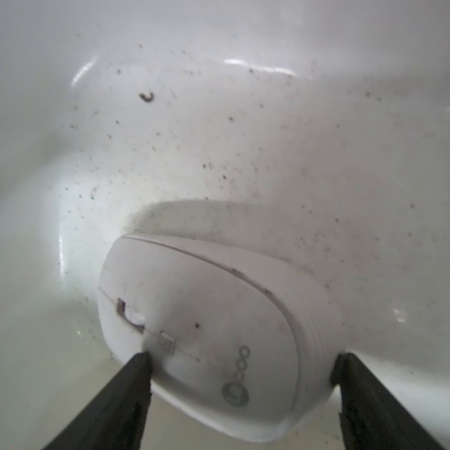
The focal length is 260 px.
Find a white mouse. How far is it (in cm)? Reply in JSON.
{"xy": [237, 324], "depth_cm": 8.4}
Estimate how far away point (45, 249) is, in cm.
13.0
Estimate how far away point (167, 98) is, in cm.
10.1
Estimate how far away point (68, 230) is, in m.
0.128
